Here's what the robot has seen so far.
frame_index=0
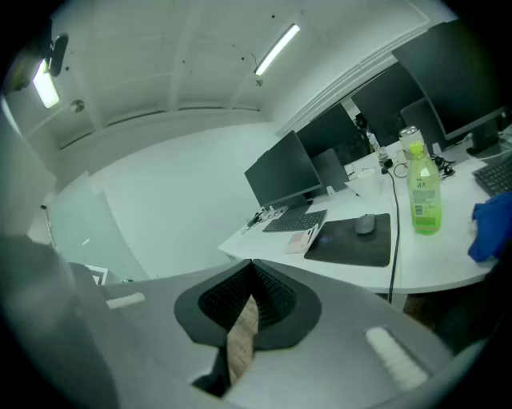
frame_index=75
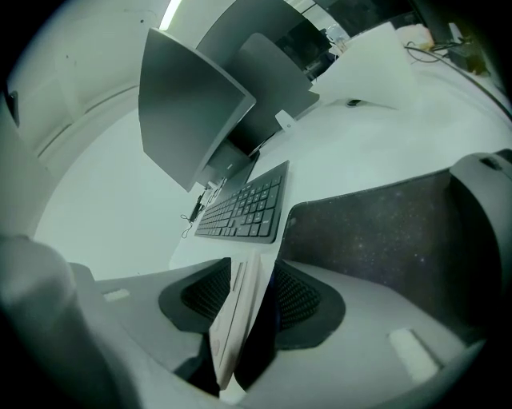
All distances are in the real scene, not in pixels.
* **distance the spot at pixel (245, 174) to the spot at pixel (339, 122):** 0.3 m
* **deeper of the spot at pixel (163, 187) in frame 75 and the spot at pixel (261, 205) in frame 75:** The spot at pixel (163, 187) in frame 75
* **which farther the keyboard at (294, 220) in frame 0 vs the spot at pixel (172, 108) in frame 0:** The spot at pixel (172, 108) in frame 0
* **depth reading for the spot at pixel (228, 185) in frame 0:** 2.0 m
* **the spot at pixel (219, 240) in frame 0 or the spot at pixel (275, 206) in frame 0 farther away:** The spot at pixel (219, 240) in frame 0
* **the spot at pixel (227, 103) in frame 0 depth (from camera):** 2.6 m
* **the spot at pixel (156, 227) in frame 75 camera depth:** 1.0 m
